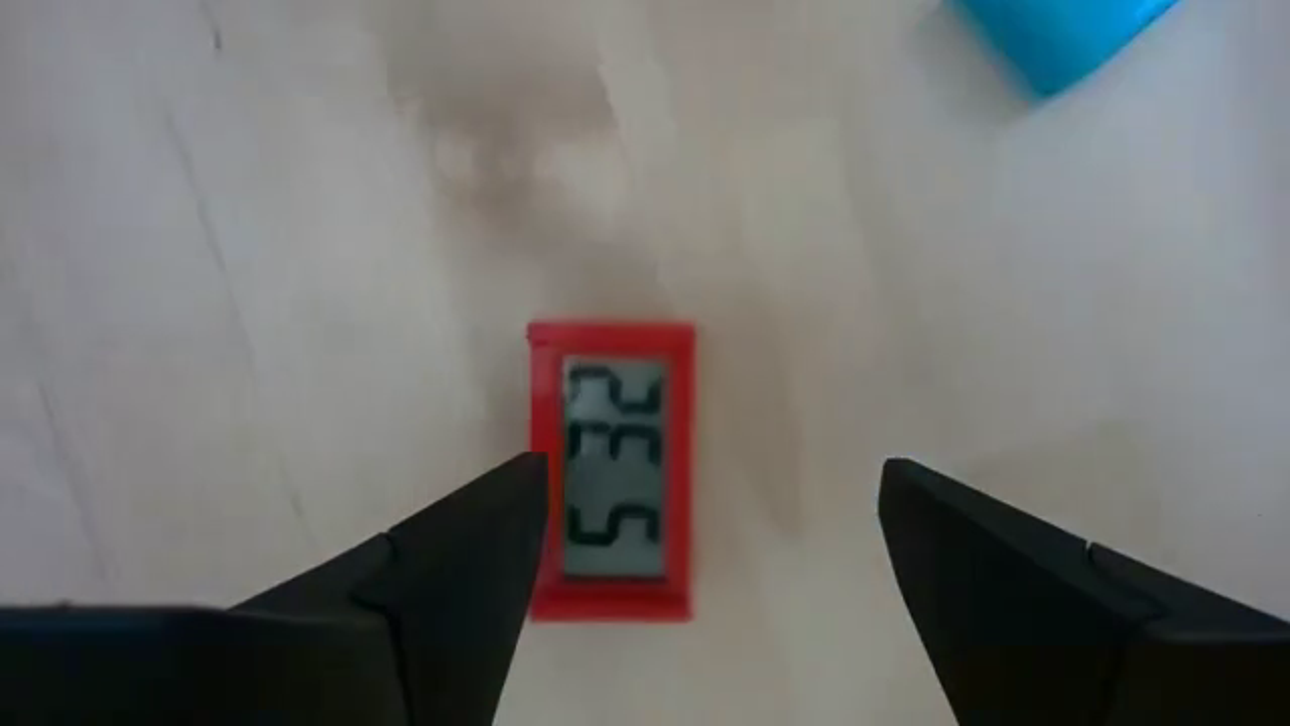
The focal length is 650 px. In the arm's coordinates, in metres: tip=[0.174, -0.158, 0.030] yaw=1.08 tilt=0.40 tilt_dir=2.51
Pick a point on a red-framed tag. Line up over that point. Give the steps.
Red-framed tag: pixel (611, 376)
Going straight down, the gripper lands at: (692, 467)
Error right in the image ≈ -0.017 m
Error up in the image ≈ 0.019 m
Image right, in the arm's axes = (cos(yaw), sin(yaw)) = (cos(1.08), sin(1.08)) = (0.471, 0.882)
Image up, in the arm's axes = (-sin(yaw), cos(yaw)) = (-0.882, 0.471)
Move = error right · image right + error up · image up = -0.017 · (0.471, 0.882) + 0.019 · (-0.882, 0.471) = (-0.025, -0.006) m
Target = tip + move = (0.174, -0.158) + (-0.025, -0.006) = (0.149, -0.164) m
Distance to move = √((-0.025)² + (-0.006)²) = 0.026 m
Lined up already (within 0.02 m)? 0.026 ≥ 0.02, so no
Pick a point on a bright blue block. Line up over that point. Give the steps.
Bright blue block: pixel (1059, 37)
Going straight down, the gripper lands at: (692, 467)
Error right in the image ≈ 0.075 m
Error up in the image ≈ 0.089 m
Image right, in the arm's axes = (cos(yaw), sin(yaw)) = (cos(1.08), sin(1.08)) = (0.471, 0.882)
Image up, in the arm's axes = (-sin(yaw), cos(yaw)) = (-0.882, 0.471)
Move = error right · image right + error up · image up = 0.075 · (0.471, 0.882) + 0.089 · (-0.882, 0.471) = (-0.043, 0.108) m
Target = tip + move = (0.174, -0.158) + (-0.043, 0.108) = (0.131, -0.050) m
Distance to move = √((-0.043)² + 0.108²) = 0.116 m
Lined up already (within 0.02 m)? 0.116 ≥ 0.02, so no
